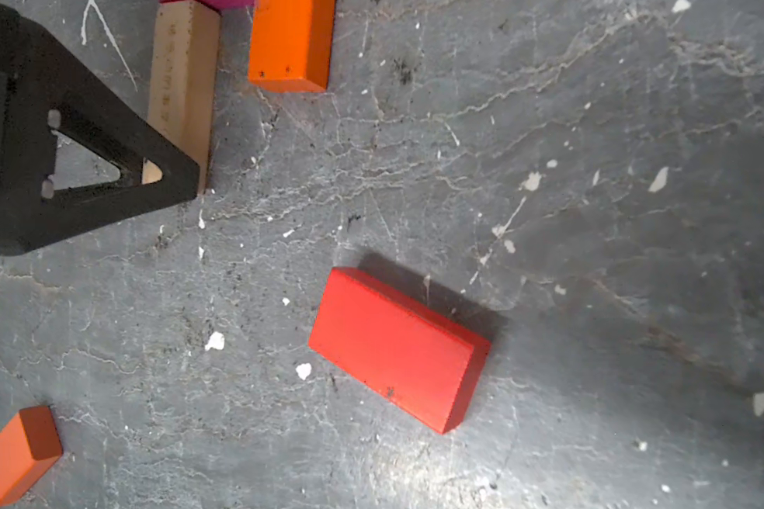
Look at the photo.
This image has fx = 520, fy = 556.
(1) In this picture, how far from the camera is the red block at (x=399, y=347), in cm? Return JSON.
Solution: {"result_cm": 17.1}
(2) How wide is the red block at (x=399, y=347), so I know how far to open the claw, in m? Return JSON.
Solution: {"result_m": 0.032}
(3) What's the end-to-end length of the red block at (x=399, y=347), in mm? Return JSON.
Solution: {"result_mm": 61}
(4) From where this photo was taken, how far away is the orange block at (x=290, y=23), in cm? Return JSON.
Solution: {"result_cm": 19.2}
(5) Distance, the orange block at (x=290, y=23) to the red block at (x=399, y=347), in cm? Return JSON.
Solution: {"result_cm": 11.8}
